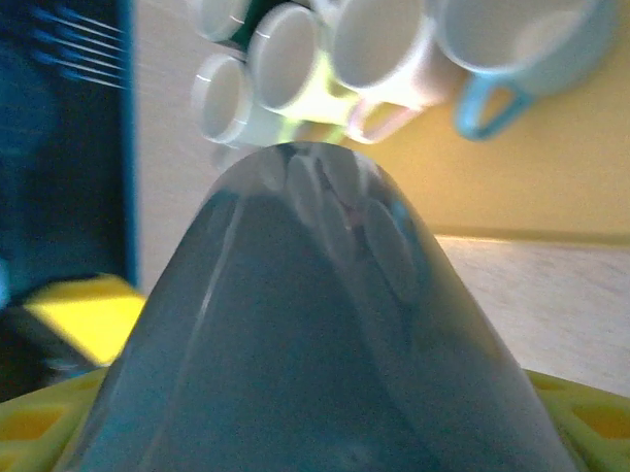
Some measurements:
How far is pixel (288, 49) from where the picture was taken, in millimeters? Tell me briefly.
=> Pixel (288, 49) sits 337 mm from the camera.
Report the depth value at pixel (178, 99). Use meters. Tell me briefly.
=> Pixel (178, 99) sits 0.632 m from the camera.
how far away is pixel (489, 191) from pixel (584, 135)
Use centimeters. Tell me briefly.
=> Taking depth into account, pixel (584, 135) and pixel (489, 191) are 7.2 cm apart.
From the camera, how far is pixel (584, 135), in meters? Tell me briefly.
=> The z-distance from the camera to pixel (584, 135) is 0.276 m.
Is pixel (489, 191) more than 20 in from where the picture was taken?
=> nope
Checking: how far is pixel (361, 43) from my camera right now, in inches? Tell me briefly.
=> The camera sees pixel (361, 43) at a depth of 11.5 in.
